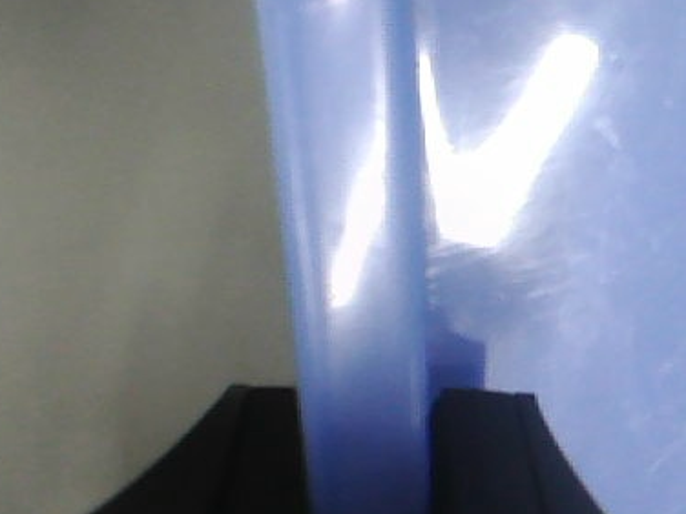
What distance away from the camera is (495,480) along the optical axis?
9.1 centimetres

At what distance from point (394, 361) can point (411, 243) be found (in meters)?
0.012

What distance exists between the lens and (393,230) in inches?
3.57

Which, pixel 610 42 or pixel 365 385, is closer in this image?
pixel 365 385

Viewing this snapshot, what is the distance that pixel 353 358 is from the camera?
0.299 feet

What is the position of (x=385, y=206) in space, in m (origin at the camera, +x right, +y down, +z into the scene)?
(0.004, -0.005, 0.089)

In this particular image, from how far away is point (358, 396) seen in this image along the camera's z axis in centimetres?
9.2

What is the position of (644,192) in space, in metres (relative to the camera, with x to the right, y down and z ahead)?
(0.054, -0.011, 0.161)

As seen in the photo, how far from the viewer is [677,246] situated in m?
0.163

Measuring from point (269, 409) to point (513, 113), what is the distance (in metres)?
0.076

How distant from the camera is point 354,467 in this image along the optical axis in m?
0.094

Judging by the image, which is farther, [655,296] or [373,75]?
[655,296]

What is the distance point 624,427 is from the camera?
17.0 cm

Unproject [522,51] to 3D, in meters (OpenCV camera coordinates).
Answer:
(0.030, -0.035, 0.153)

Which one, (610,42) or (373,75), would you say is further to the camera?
(610,42)

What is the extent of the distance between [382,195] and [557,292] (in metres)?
0.084

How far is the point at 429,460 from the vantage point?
97 millimetres

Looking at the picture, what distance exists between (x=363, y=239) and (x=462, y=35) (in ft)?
0.252

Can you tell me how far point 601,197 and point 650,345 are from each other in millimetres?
30

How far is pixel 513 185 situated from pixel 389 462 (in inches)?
3.15

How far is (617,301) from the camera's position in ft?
0.539
